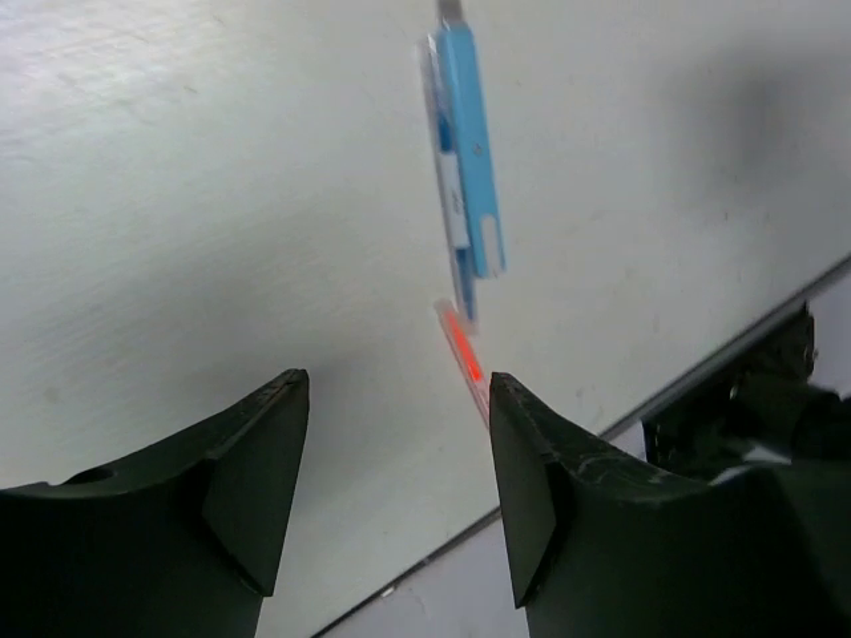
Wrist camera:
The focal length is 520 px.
To center on the blue marker near (x=456, y=47), the arm must translate right.
The range from the camera to the blue marker near (x=456, y=47) is 9.9 in.
